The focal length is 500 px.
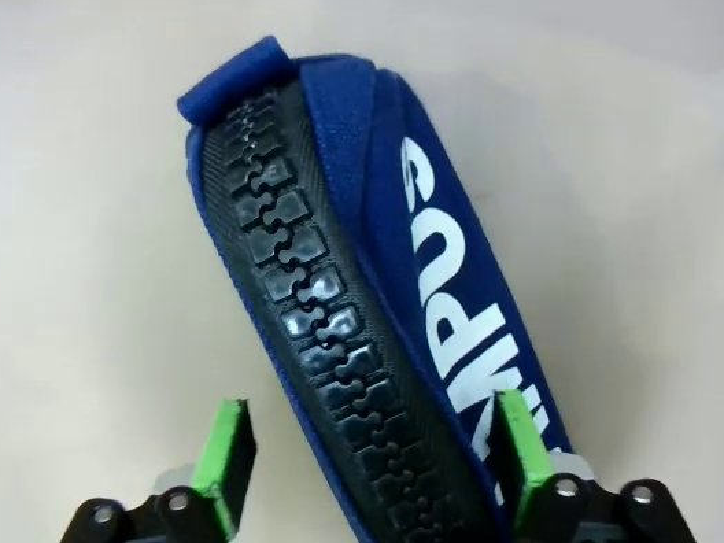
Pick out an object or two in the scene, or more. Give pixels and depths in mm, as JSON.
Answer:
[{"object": "pouch", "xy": [370, 294], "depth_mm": 112}]

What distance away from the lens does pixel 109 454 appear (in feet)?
0.695

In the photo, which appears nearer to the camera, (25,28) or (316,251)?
(316,251)

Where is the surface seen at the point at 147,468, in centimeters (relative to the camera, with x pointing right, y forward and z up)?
(-10.2, 21.0, -9.3)

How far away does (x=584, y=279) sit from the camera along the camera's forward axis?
6.80 inches

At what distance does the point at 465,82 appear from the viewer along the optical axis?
166mm

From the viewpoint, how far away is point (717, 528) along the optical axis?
18.4 centimetres

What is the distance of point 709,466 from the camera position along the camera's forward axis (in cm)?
17.9

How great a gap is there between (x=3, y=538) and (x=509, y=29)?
40.8cm

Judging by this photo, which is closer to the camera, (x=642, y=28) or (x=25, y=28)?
(x=642, y=28)

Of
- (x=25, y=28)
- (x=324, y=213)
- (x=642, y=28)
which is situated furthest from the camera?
(x=25, y=28)

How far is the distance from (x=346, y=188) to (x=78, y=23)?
164 mm

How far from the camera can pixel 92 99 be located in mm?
182

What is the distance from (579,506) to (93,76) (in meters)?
0.224

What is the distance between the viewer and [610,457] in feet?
0.602

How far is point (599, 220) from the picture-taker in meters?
0.169

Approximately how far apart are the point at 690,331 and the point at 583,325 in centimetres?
4.9

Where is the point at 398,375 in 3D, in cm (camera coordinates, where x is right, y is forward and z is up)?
(0.8, 11.2, -2.4)
